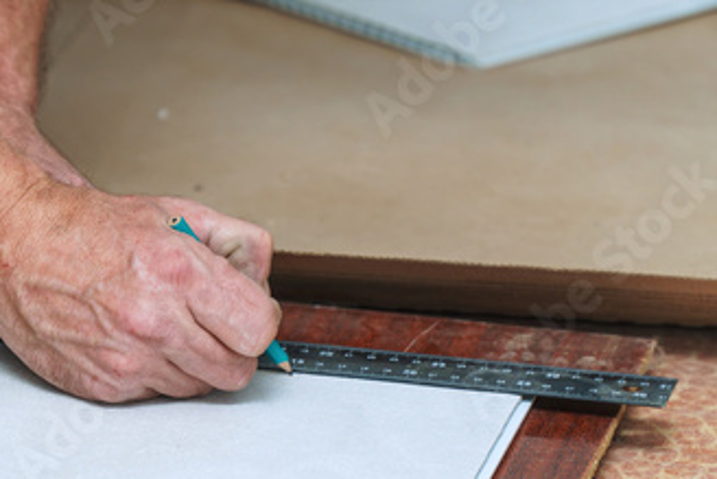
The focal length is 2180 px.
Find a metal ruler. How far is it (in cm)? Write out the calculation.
Position in the image: (479, 372)
Opposite edges: (261, 359), (672, 390)
Apparent span = √((672 - 261)² + (390 - 359)²) = 412 px
Physical span ≈ 16.5 cm
Depth = focal length · physical span / apparent span = 2180 · 16.5 / 412 = 87.3 cm
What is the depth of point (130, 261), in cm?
82.0
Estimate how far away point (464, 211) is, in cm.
104.0
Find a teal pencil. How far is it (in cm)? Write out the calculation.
Position in the image: (274, 344)
Opposite edges: (175, 217), (289, 370)
Apparent span = √((289 - 175)² + (370 - 217)²) = 191 px
Physical span ≈ 7.5 cm
Depth = focal length · physical span / apparent span = 2180 · 7.5 / 191 = 85.6 cm
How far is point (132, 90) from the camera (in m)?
1.190
